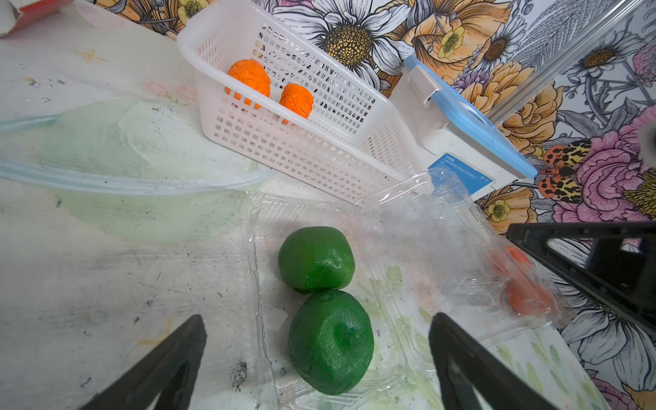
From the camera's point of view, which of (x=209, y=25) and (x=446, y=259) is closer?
(x=209, y=25)

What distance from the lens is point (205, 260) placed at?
0.689 ft

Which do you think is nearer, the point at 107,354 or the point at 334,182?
the point at 107,354

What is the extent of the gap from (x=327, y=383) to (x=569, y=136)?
838 mm

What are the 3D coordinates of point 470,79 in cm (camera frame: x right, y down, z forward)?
(41.2, -30.5, 63.0)

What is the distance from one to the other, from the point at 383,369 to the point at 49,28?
51.3 centimetres

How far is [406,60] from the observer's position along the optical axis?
49.9 cm

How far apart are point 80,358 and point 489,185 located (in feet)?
2.221

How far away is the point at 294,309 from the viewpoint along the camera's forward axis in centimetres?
22.8

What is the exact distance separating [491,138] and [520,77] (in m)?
0.446

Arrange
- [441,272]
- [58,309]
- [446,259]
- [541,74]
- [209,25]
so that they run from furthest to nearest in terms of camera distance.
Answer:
[541,74]
[446,259]
[441,272]
[209,25]
[58,309]

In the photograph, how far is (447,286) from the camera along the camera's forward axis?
1.286 feet

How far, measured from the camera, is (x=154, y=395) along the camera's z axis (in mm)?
67

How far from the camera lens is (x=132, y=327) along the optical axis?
0.522 ft

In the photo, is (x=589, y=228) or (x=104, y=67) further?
(x=104, y=67)

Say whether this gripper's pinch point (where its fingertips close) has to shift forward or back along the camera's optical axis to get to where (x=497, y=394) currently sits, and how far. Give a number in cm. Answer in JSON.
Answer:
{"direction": "back", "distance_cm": 3.3}

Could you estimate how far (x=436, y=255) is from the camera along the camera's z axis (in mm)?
430

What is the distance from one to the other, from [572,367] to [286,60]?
2.636ft

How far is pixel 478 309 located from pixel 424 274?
0.127 meters

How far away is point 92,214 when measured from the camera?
0.603ft

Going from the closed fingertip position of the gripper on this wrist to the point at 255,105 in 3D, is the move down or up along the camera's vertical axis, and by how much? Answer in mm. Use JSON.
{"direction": "up", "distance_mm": 140}

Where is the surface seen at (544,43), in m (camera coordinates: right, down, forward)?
(0.582, -0.377, 0.596)

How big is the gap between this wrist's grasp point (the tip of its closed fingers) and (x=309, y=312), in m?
0.112

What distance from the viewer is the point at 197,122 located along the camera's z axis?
30.0 centimetres

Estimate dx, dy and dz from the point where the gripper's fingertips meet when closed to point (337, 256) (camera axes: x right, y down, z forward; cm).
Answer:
(1.5, 0.2, 12.6)

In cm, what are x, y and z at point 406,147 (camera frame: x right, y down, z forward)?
(14.4, -8.1, 39.0)

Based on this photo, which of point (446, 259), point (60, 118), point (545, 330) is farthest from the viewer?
point (545, 330)
